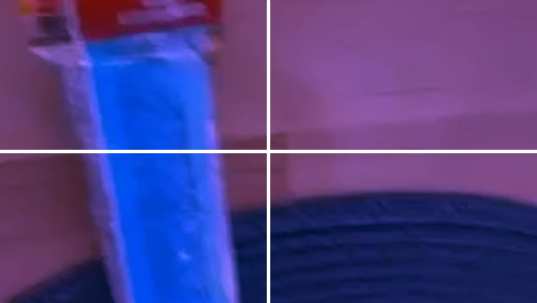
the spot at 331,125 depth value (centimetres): 16.8
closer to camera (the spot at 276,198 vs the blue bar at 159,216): blue bar at 159,216
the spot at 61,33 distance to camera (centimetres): 14.1
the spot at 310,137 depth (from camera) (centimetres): 16.8
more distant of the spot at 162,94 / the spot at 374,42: spot at 374,42
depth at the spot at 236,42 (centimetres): 16.0
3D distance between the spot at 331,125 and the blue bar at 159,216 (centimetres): 5.2
